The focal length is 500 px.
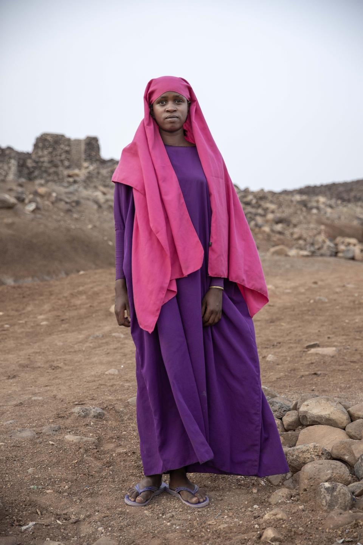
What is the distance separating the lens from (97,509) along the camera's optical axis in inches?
87.8

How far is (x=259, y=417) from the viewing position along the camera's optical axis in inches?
92.4

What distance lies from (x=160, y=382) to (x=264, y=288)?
0.69m

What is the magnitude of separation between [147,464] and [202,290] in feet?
2.78

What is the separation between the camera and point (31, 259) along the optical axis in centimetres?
898

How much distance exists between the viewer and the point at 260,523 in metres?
2.00

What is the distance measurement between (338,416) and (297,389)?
0.93 meters

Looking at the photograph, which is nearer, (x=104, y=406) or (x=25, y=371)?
(x=104, y=406)

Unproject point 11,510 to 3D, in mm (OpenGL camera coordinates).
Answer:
(-728, -1018, -2156)

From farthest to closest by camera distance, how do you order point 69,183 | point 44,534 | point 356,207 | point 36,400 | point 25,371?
point 356,207 → point 69,183 → point 25,371 → point 36,400 → point 44,534

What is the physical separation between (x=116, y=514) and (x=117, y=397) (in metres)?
1.50

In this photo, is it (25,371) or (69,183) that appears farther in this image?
(69,183)

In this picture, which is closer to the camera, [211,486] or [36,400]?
[211,486]

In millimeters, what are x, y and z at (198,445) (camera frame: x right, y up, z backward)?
(72, -740, -2154)

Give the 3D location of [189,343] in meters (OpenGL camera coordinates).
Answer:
(0.03, -0.32, -2.24)

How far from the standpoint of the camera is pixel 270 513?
2.03m

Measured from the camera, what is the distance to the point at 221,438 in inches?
91.0

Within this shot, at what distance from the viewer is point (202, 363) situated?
7.39 ft

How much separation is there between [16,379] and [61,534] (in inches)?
94.3

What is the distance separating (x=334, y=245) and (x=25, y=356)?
9.66 meters

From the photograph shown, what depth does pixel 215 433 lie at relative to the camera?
231 cm

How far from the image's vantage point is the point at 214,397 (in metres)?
2.30

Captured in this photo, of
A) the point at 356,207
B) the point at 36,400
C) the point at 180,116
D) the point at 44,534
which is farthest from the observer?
the point at 356,207
